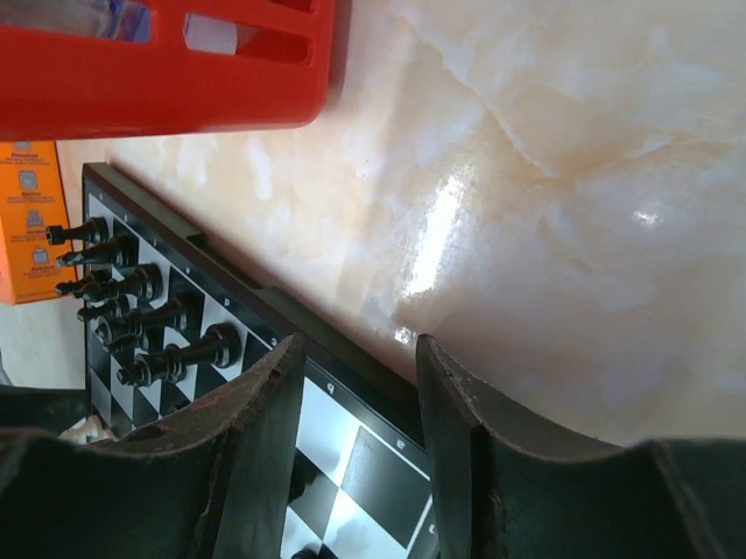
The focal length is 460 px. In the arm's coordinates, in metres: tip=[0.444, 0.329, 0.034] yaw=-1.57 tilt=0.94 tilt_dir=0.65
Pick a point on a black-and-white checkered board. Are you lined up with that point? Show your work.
Black-and-white checkered board: at (364, 506)
Where the gripper would land, going straight down: (389, 335)
Gap right in the image ≈ -0.002 m
Gap up in the image ≈ -0.061 m
Image right, in the arm's axes = (cos(yaw), sin(yaw)) = (cos(-1.57), sin(-1.57)) = (0.001, -1.000)
Image up, in the arm's axes = (-sin(yaw), cos(yaw)) = (1.000, 0.001)
Move = gap right × image right + gap up × image up = -0.002 × (0.001, -1.000) + (-0.061) × (1.000, 0.001) = (-0.061, 0.002) m
Target = tip + move = (0.444, 0.329) + (-0.061, 0.002) = (0.383, 0.331) m
Distance to move = √((-0.061)² + 0.002²) = 0.061 m
Lined up (within 0.02 m)? 0.061 ≥ 0.02, so no
